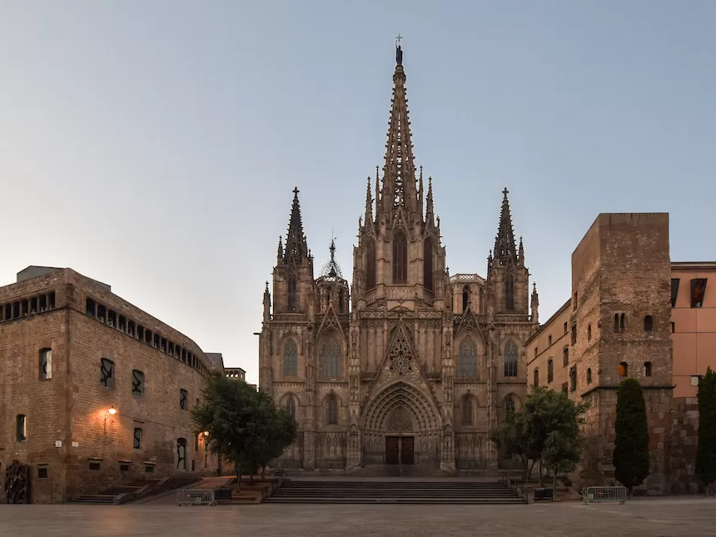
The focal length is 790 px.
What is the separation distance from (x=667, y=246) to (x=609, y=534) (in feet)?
74.2

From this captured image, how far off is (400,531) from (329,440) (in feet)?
138

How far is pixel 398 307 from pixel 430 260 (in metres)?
5.98

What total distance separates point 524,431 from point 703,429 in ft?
26.2

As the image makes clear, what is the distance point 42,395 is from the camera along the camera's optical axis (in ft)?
113

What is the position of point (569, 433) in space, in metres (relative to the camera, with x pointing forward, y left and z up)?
(35.99, -9.66, -7.52)

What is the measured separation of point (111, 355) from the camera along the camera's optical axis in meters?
37.9

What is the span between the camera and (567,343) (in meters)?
46.2

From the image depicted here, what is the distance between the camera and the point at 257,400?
120ft

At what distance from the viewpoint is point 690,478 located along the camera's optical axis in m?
36.6

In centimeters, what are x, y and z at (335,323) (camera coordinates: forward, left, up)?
(6317, 175, -438)

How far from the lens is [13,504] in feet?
111

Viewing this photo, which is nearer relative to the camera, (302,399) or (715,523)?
(715,523)

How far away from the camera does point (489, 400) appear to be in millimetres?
61389

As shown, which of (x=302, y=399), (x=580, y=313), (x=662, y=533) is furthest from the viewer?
(x=302, y=399)

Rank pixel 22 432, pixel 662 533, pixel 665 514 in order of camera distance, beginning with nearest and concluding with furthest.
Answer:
1. pixel 662 533
2. pixel 665 514
3. pixel 22 432

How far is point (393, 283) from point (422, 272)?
8.46 feet

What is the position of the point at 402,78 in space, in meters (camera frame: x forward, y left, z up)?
(74.00, -4.17, 17.73)

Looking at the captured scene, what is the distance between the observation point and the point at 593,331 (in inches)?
1536

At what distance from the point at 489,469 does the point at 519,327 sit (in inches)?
459

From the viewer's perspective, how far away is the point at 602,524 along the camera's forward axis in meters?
21.0

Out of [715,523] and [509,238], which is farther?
[509,238]
